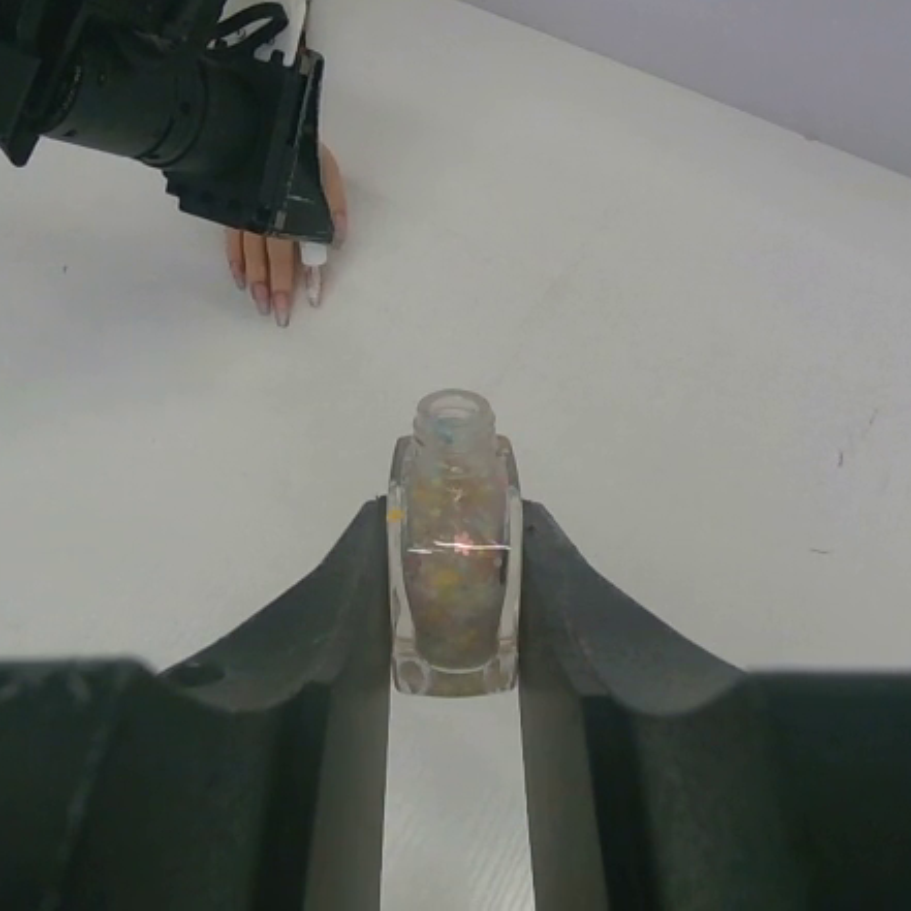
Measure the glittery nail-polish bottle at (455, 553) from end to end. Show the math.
Real size ≈ 4.7 cm
Opposite edges: (455, 391), (455, 695)
Apparent size = 695 − 391 = 304 px
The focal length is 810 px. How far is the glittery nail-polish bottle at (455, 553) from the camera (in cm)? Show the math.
Depth = focal length × real size ÷ apparent size = 810 × 4.7 ÷ 304 = 12.5 cm
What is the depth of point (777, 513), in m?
0.482
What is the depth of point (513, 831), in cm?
38.5
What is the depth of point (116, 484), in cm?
47.3
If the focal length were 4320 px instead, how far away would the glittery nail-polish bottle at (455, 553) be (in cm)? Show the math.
Depth = focal length × real size ÷ apparent size = 4320 × 4.7 ÷ 304 = 66.8 cm
